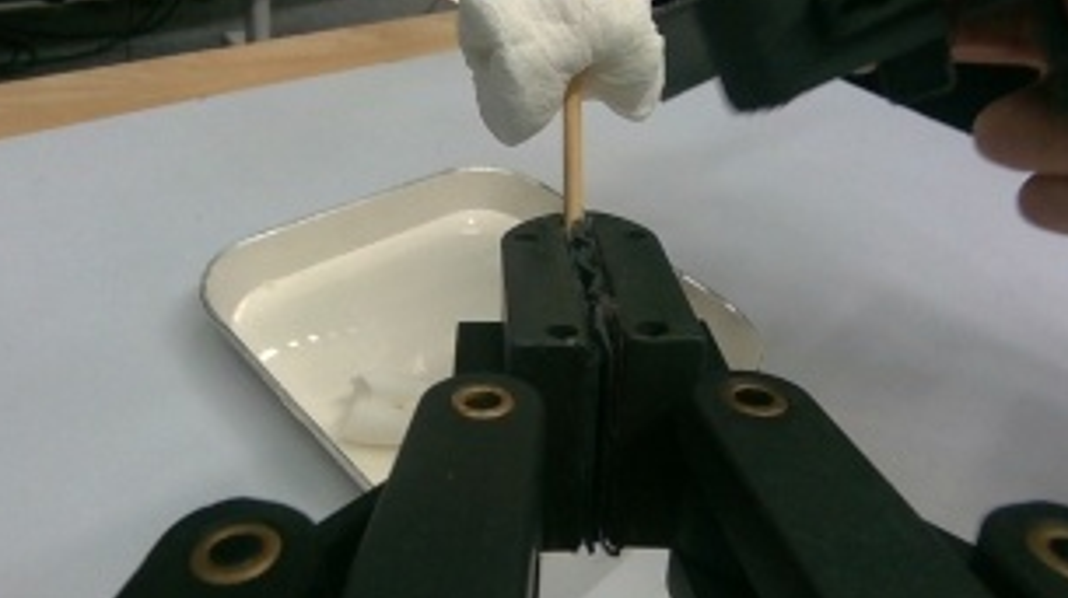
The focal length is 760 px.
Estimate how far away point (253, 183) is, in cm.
32.7
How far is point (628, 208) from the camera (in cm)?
35.9
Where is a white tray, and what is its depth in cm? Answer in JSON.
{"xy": [337, 299], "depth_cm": 27.3}
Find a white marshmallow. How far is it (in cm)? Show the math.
Location: (555, 22)
Opposite edges: (471, 62), (653, 26)
Apparent size = √((653 − 471)² + (62 − 26)²) = 186 px
Actual size ≈ 2.1 cm
Distance from the camera = focal length × actual size / apparent size = 760 × 2.1 / 186 = 8.6 cm
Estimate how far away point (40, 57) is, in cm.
167.8
